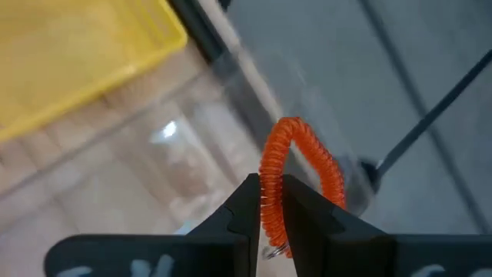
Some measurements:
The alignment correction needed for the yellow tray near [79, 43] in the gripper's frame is 15.1 cm left and 5.8 cm up.
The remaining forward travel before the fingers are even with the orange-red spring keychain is 1.0 cm.
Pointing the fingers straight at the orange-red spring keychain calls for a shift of 0.8 cm right and 2.1 cm up.
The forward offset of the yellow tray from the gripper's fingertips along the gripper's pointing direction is 12.4 cm.
